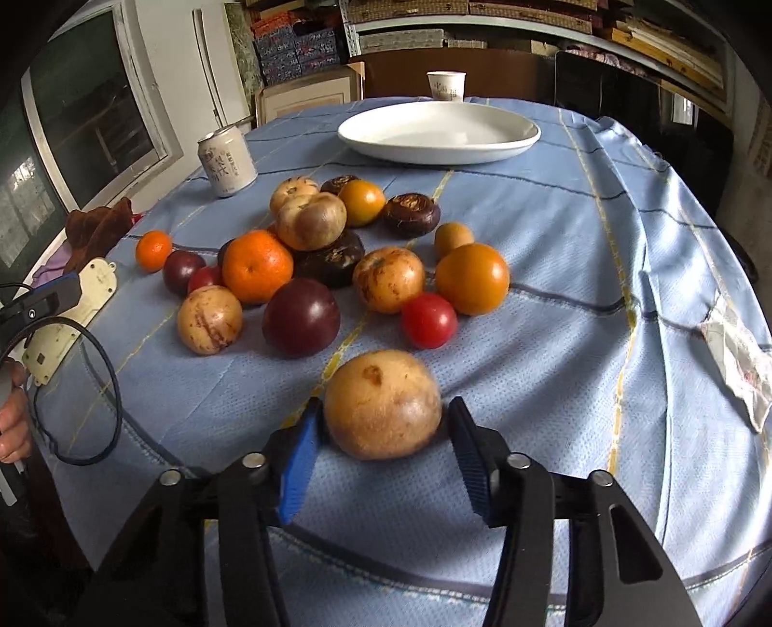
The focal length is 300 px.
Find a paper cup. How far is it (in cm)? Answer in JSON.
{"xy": [446, 86], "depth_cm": 39.9}
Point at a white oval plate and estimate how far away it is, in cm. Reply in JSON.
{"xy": [424, 133], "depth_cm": 35.0}
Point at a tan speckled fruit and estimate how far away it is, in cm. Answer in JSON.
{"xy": [381, 399], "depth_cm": 9.8}
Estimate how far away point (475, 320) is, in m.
0.157
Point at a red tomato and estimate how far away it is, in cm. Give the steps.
Location: (430, 323)
Edge pixels: (412, 299), (446, 342)
Apparent span = √((446 − 412)² + (342 − 299)²) = 55 px
Real span ≈ 2.6 cm
Distance = focal length × real span / apparent span = 300 × 2.6 / 55 = 14.2 cm
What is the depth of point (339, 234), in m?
0.176
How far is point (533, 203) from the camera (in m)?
0.224
